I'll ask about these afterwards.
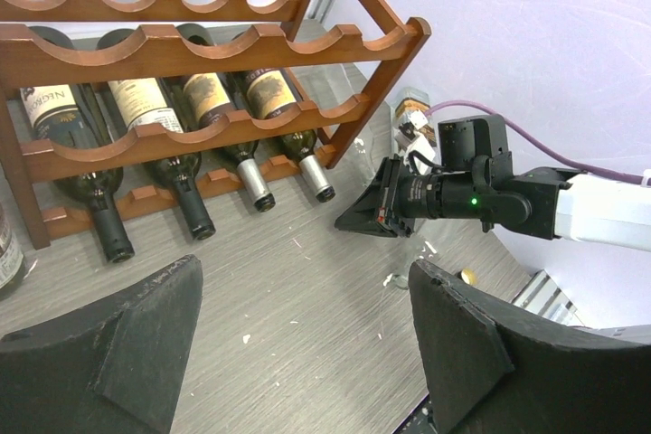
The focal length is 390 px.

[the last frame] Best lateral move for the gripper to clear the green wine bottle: right.
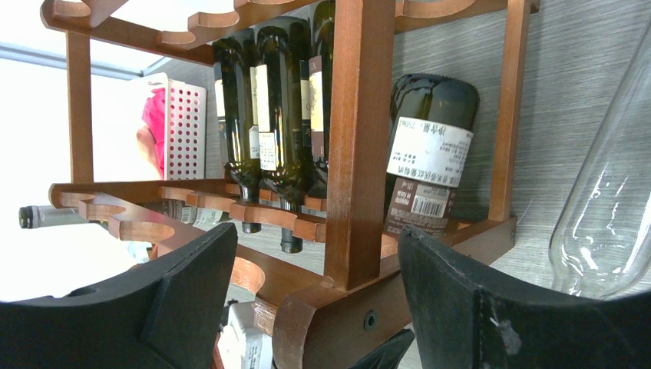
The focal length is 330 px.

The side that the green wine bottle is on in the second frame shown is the right.
